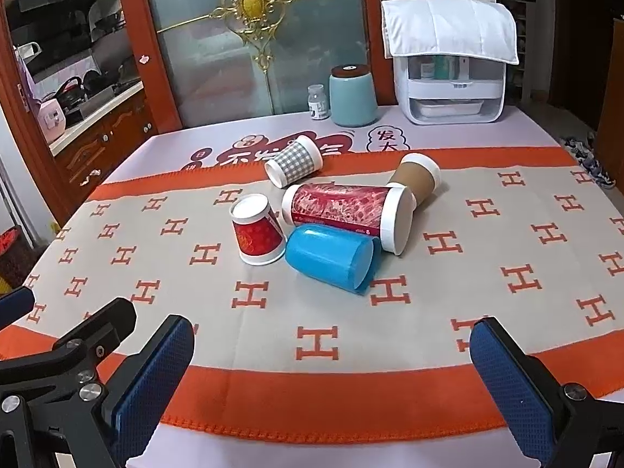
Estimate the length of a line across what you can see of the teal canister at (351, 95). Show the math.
Physical size ≈ 10.7 cm
Endpoints: (329, 98), (375, 93)
Size in pixels = √((375 − 329)² + (98 − 93)²) = 46 px
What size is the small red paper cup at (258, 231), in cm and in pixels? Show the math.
Physical size ≈ 9.8 cm
Endpoints: (250, 194), (266, 264)
Size in pixels = √((266 − 250)² + (264 − 194)²) = 72 px
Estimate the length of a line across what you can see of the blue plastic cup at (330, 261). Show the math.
Physical size ≈ 6.4 cm
Endpoints: (326, 282), (338, 228)
Size in pixels = √((338 − 326)² + (282 − 228)²) = 55 px
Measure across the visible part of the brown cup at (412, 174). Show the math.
Physical size ≈ 6.5 cm
Endpoints: (399, 165), (434, 189)
Size in pixels = √((434 − 399)² + (189 − 165)²) = 42 px
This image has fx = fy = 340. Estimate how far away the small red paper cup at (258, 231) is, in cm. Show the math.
Depth = focal length × physical size / size in pixels = 340 × 9.8 / 72 = 46.3 cm
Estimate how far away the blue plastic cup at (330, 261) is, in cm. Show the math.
Depth = focal length × physical size / size in pixels = 340 × 6.4 / 55 = 39.6 cm
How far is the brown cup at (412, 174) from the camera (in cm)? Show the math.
Depth = focal length × physical size / size in pixels = 340 × 6.5 / 42 = 52.6 cm
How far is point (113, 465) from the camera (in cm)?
4.6
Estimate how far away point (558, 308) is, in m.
0.332
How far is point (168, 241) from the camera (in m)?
0.521
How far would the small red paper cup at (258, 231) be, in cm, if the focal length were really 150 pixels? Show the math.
Depth = focal length × physical size / size in pixels = 150 × 9.8 / 72 = 20.4 cm
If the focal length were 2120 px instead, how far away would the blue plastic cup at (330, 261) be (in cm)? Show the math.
Depth = focal length × physical size / size in pixels = 2120 × 6.4 / 55 = 246.7 cm
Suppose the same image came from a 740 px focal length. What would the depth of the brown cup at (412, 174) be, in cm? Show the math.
Depth = focal length × physical size / size in pixels = 740 × 6.5 / 42 = 114.5 cm
